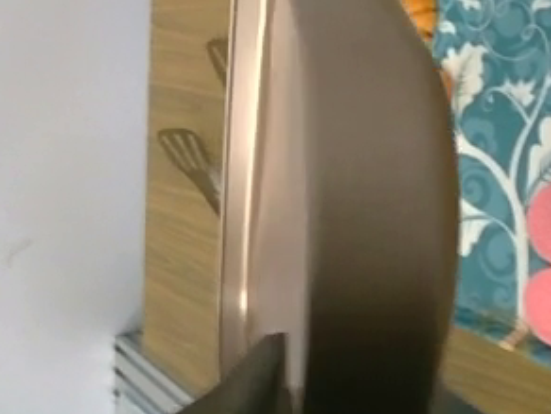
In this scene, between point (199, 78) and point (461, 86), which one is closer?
point (461, 86)

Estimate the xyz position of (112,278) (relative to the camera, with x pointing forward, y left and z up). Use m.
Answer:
(0.878, 0.189, -0.084)

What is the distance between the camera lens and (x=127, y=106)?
83.4 centimetres

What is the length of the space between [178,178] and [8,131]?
0.179m

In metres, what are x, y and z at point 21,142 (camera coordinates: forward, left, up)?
(0.780, 0.259, 0.065)

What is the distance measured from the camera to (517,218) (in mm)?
414

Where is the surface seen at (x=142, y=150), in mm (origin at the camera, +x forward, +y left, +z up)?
(857, 150, 64)

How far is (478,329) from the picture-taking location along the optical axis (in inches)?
17.00

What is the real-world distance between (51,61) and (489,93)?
0.506 metres

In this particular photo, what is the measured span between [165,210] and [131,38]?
0.192m

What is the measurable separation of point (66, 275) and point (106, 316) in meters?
0.075

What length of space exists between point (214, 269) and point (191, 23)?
0.766ft

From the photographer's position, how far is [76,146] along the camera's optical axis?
0.813m

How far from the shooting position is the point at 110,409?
92.1cm

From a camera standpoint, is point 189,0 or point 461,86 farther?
point 189,0

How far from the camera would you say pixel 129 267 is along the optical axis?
885mm

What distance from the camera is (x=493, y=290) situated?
17.06 inches

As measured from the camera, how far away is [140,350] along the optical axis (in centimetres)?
87.6

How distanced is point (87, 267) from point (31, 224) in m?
0.084

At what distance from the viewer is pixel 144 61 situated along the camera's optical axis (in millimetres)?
831
